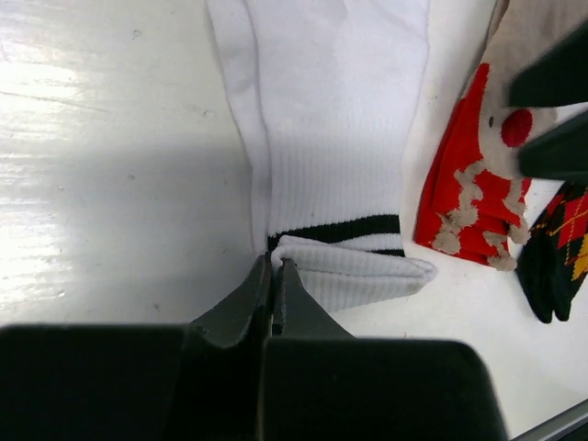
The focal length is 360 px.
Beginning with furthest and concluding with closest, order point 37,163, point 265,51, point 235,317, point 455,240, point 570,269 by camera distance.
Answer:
point 570,269 > point 455,240 > point 265,51 > point 37,163 > point 235,317

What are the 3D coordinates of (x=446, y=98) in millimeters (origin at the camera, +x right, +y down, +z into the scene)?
(82, -66, 189)

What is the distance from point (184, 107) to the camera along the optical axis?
131 mm

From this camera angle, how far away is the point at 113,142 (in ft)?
0.403

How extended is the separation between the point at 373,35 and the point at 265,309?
12.7 centimetres

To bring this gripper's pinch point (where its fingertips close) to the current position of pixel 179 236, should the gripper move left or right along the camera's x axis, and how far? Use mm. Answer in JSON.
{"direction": "left", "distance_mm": 38}

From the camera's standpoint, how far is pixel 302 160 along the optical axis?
0.152 metres

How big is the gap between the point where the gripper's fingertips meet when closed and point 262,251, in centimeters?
1.0

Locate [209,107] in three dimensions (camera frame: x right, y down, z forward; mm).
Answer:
(-32, -44, 135)

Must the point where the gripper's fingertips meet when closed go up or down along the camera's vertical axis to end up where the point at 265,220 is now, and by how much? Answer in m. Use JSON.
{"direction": "up", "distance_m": 0.018}

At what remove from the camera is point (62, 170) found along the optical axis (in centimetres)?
11.8

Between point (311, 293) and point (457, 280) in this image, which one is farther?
point (457, 280)

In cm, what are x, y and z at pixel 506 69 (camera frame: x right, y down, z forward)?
(11.2, -8.0, 18.6)

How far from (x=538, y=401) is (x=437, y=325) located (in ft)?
0.558

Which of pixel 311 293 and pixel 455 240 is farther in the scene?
pixel 455 240

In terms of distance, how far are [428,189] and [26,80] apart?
0.582 ft

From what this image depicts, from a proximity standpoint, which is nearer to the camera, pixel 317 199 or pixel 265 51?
pixel 265 51

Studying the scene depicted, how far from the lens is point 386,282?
6.25 inches

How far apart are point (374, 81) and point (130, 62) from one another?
99 mm

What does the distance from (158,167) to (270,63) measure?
58 mm

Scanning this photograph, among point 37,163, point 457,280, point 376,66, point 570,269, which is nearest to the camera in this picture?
point 37,163

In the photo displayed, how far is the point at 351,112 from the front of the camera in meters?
0.157

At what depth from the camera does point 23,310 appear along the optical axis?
120 mm

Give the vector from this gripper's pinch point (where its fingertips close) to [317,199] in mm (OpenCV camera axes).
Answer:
(17, -28, 9)

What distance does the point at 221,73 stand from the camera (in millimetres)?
135

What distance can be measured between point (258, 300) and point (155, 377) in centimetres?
6.5

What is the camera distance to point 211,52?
132 millimetres
